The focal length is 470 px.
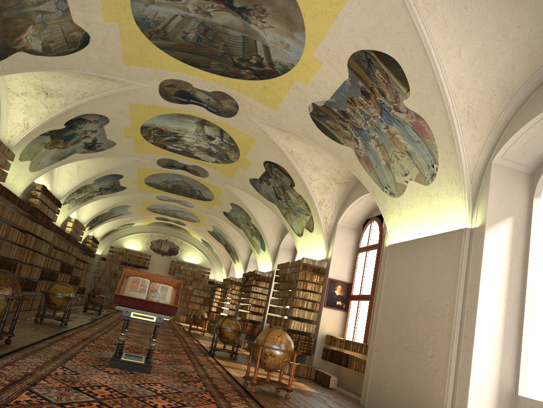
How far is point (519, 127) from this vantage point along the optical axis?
845 centimetres

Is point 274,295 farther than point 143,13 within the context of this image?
Yes

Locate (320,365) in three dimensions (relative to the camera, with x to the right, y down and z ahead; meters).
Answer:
(1.60, 4.99, 15.48)

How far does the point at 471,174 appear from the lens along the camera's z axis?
908 centimetres

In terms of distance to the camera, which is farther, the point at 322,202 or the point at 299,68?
the point at 322,202

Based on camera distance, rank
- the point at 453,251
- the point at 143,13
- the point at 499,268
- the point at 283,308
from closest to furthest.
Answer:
1. the point at 499,268
2. the point at 453,251
3. the point at 143,13
4. the point at 283,308

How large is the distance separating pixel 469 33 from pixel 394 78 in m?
1.72

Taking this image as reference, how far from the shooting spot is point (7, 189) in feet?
47.4

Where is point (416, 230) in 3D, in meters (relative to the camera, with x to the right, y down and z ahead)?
(3.36, 0.40, 10.89)

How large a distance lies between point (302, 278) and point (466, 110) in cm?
863

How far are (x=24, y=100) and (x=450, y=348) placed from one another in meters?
13.2

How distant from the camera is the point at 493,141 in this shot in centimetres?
898

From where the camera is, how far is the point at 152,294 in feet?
31.2

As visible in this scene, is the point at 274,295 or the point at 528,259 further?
the point at 274,295

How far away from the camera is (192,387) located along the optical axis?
29.3ft

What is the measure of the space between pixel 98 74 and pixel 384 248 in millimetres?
8980

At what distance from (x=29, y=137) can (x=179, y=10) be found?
300 inches

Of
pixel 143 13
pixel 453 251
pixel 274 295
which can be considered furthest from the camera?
pixel 274 295

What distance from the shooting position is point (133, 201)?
2979 cm

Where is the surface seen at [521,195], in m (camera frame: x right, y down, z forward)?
(4.78, -0.34, 8.99)

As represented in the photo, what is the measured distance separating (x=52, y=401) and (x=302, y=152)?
1083 centimetres

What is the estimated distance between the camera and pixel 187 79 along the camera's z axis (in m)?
13.1

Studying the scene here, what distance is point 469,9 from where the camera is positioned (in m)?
7.48
